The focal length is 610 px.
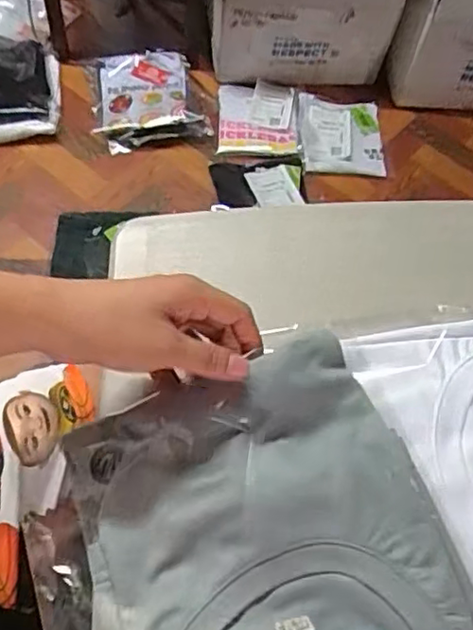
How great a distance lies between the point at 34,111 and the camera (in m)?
1.448

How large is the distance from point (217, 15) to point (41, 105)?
46.5 cm

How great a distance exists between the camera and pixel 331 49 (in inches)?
59.06

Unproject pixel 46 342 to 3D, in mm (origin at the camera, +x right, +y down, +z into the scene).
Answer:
(-104, 15, 340)

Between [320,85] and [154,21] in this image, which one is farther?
[154,21]

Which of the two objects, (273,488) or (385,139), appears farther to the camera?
(385,139)

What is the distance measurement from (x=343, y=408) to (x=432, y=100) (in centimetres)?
141.8

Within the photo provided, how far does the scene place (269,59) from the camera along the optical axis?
5.042ft

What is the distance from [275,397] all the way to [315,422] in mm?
32

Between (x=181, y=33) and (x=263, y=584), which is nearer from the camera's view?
(x=263, y=584)

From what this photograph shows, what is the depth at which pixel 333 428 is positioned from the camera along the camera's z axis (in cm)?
39.0

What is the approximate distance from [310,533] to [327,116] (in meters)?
1.309

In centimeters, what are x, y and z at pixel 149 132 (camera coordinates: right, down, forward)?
(-20.5, -43.1, 145.3)

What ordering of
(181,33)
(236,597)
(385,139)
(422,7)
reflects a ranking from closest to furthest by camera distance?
(236,597)
(422,7)
(385,139)
(181,33)

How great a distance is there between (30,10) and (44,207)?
63.3cm

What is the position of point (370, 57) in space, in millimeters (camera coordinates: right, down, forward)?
(334, -643, 1512)

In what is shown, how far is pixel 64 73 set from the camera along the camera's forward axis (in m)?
1.629

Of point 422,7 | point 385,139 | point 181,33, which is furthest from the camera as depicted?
point 181,33

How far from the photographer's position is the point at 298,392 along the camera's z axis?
38.6cm

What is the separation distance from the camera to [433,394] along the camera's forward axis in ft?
1.400

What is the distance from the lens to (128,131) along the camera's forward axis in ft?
4.779

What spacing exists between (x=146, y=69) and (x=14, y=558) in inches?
52.78

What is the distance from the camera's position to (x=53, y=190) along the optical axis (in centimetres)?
145.3
